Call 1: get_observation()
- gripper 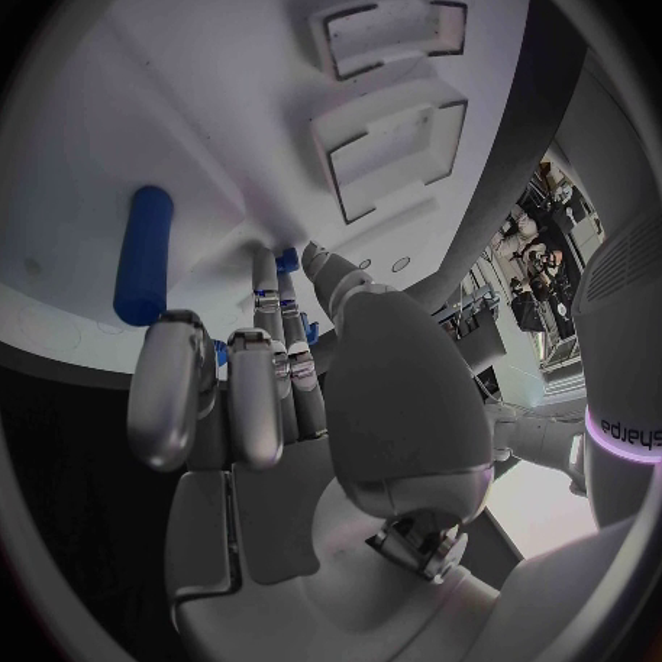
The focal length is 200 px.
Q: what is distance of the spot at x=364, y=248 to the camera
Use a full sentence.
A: The camera is separated from the spot at x=364, y=248 by 5.8 in.
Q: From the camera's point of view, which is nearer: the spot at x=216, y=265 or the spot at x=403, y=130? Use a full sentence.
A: Between the spot at x=216, y=265 and the spot at x=403, y=130, the one that comes first in depth is the spot at x=403, y=130.
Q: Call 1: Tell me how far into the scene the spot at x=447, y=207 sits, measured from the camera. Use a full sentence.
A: From the lens, the spot at x=447, y=207 is about 5.8 in away.
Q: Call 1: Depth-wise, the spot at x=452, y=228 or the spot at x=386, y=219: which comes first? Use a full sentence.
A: The nearer to the camera, of the spot at x=452, y=228 and the spot at x=386, y=219, is the spot at x=386, y=219.
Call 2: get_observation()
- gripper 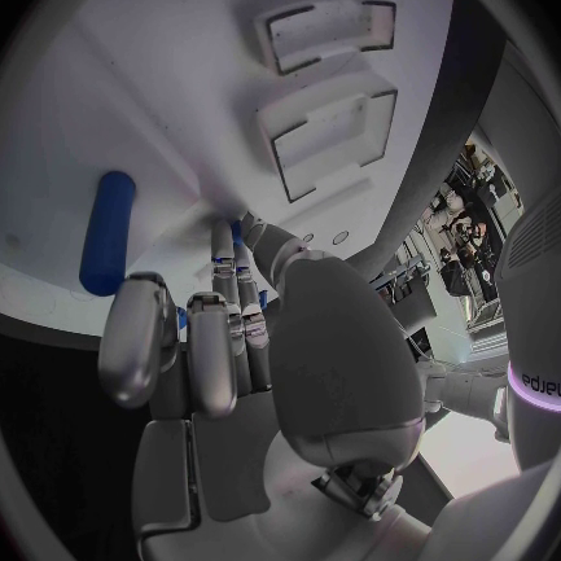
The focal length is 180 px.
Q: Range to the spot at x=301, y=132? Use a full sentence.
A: From the lens, the spot at x=301, y=132 is about 3.4 in away.
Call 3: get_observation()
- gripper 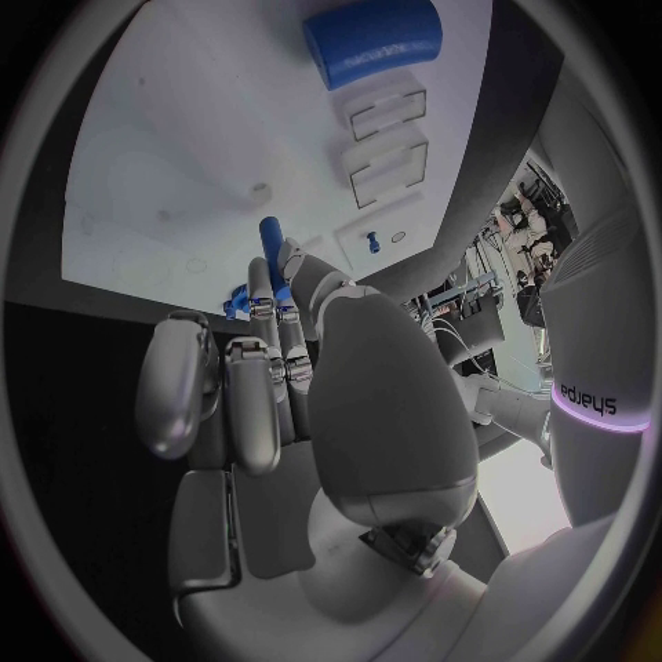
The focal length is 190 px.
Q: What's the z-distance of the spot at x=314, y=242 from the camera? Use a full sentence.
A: Measured from the camera, the spot at x=314, y=242 is 8.5 in away.
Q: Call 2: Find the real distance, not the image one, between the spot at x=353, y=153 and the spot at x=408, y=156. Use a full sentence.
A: The real-world distance between the spot at x=353, y=153 and the spot at x=408, y=156 is approximately 3.7 in.
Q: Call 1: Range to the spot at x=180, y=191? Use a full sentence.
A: The camera depth at the spot at x=180, y=191 is 2.1 in.
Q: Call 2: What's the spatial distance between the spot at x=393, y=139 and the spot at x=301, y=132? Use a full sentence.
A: In the real scene, the spot at x=393, y=139 and the spot at x=301, y=132 are separated by 3.4 in, point to point.
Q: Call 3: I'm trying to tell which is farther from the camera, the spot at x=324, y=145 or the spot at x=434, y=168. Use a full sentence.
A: As for the spot at x=324, y=145 and the spot at x=434, y=168, the farther away is the spot at x=434, y=168.
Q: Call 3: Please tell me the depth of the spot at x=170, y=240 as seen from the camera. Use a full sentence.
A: The camera sees the spot at x=170, y=240 at a depth of 5.0 in.
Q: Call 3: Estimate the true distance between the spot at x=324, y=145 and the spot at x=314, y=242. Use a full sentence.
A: The Euclidean distance from the spot at x=324, y=145 to the spot at x=314, y=242 measures 4.2 in.
